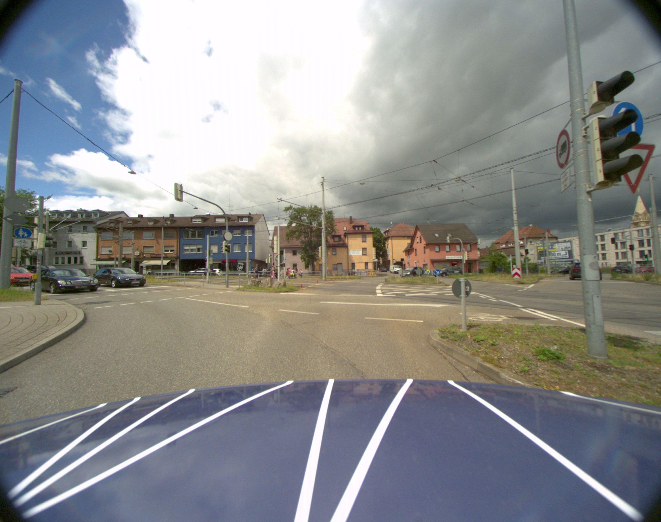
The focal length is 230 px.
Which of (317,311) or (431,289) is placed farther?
(431,289)

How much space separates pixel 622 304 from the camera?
9071mm

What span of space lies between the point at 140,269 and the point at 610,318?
60.5 meters

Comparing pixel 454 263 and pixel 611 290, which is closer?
pixel 611 290

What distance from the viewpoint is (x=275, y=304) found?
9764 mm

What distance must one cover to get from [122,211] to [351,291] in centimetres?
5939

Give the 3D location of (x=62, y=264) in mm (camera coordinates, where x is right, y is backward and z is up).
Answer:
(-50845, -43795, -188)

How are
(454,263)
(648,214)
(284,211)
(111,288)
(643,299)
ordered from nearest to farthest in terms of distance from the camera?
(643,299)
(111,288)
(648,214)
(284,211)
(454,263)

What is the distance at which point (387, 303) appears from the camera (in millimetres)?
10098

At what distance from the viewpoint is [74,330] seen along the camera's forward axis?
5901mm

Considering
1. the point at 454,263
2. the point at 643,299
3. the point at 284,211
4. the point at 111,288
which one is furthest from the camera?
the point at 454,263

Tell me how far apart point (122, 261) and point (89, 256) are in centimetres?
943

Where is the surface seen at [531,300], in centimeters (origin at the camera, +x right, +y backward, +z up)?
(882, -1024, -165)

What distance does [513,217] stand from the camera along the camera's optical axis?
22.4 meters

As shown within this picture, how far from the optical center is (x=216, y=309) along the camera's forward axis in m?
9.02

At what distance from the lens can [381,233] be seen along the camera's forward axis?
74860 millimetres

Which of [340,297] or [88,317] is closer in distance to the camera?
[88,317]

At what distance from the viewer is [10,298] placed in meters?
10.1

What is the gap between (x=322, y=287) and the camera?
1606 cm

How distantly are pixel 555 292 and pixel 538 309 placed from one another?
6.60 metres

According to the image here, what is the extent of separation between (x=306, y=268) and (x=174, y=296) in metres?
32.6

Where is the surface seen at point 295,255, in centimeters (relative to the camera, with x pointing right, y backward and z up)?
(-707, -4517, 169)

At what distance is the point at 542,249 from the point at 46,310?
244 ft
